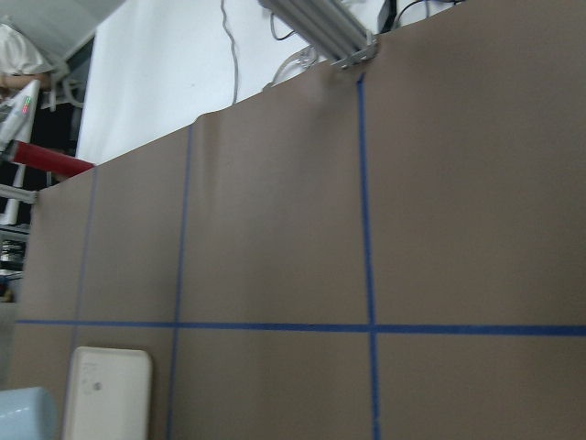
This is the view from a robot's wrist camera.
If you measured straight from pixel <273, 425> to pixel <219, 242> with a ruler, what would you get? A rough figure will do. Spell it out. three hundred five millimetres
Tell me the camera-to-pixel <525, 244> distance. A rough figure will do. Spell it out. four hundred twenty-nine millimetres
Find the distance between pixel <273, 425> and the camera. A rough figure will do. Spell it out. five hundred eighty-two millimetres
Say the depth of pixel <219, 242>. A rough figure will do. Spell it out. seven hundred thirty-five millimetres
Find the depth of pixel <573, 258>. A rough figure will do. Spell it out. four hundred millimetres
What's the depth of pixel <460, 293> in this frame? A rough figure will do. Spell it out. four hundred sixty millimetres
